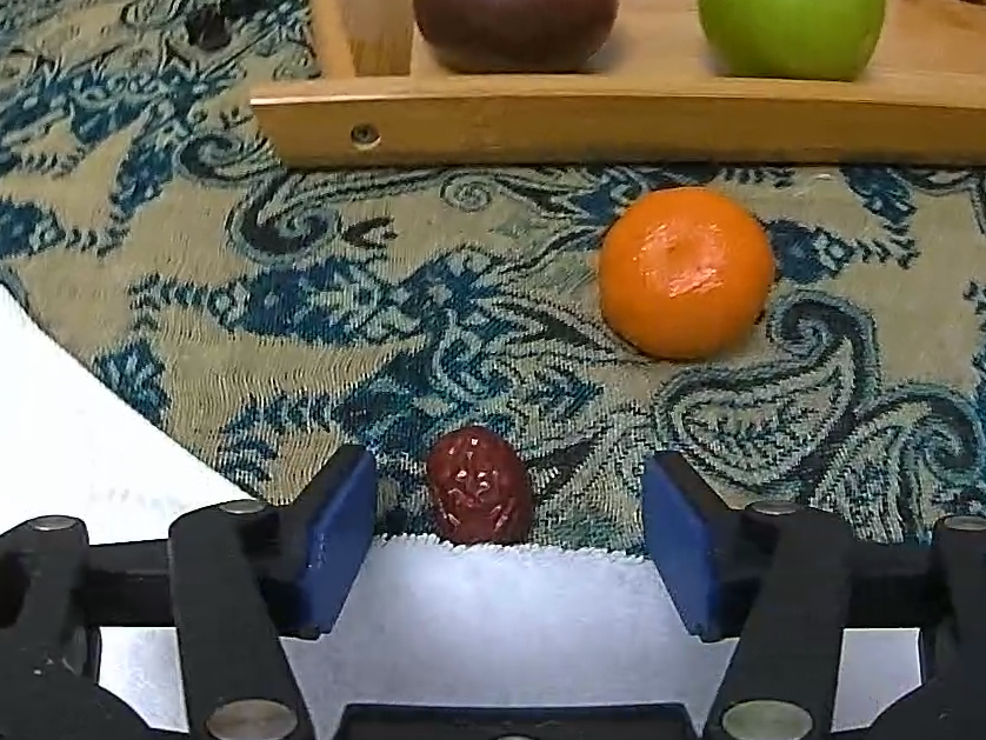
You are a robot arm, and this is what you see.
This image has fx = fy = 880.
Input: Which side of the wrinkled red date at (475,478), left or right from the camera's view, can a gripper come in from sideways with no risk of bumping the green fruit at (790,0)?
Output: left
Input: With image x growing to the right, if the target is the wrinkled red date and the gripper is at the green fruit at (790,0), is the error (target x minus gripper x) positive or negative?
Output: negative
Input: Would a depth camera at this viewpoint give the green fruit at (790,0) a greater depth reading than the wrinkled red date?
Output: yes
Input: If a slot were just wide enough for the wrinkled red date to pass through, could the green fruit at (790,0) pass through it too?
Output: no
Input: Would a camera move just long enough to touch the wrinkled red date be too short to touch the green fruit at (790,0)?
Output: yes
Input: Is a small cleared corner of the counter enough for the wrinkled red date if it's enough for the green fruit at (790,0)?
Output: yes
